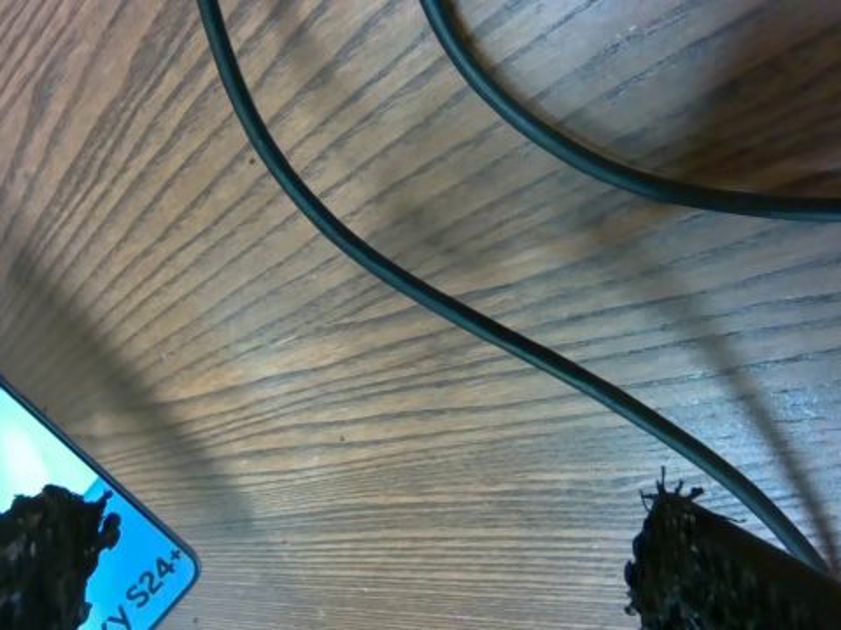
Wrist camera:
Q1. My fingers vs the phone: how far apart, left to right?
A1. Left: 5.3 in

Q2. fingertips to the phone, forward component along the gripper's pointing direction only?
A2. Roughly 3.7 in

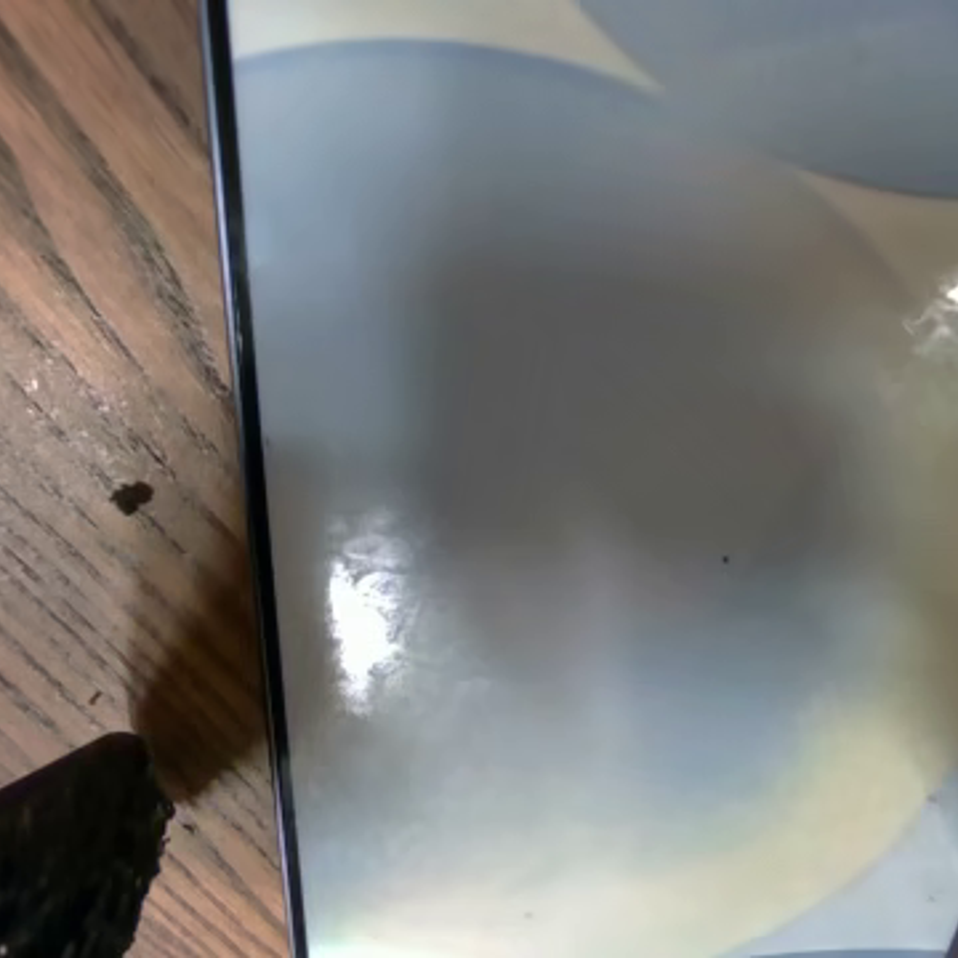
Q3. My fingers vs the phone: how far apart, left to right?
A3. Right: 0.5 in

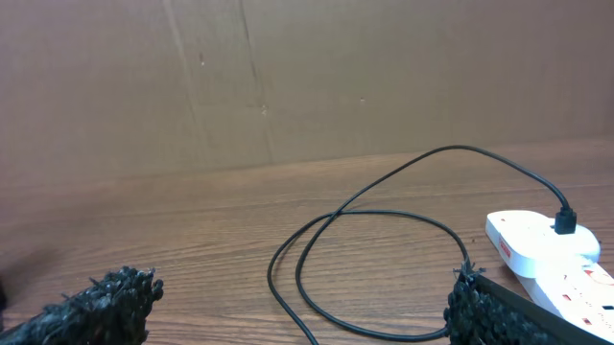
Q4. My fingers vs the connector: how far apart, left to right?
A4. Right: 8.8 in

